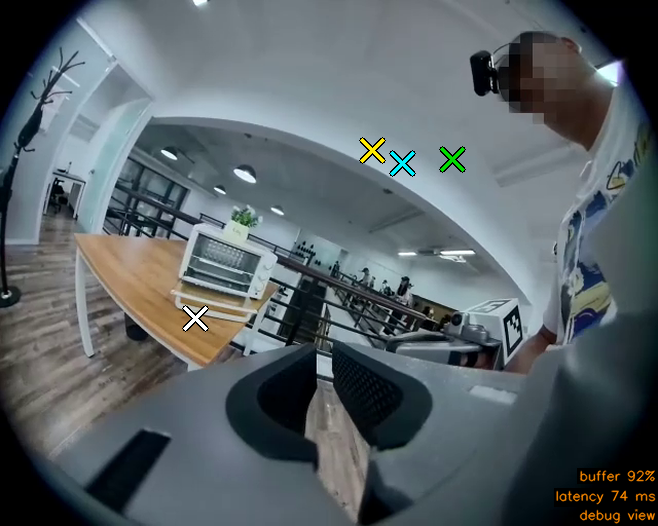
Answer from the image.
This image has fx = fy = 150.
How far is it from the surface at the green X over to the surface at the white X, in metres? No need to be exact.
~2.8 meters
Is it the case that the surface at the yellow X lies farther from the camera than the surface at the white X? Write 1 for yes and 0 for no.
1
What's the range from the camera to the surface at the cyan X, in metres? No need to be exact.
~1.5 meters
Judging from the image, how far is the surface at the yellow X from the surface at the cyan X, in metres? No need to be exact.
~0.4 meters
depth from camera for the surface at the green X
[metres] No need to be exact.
~1.5 meters
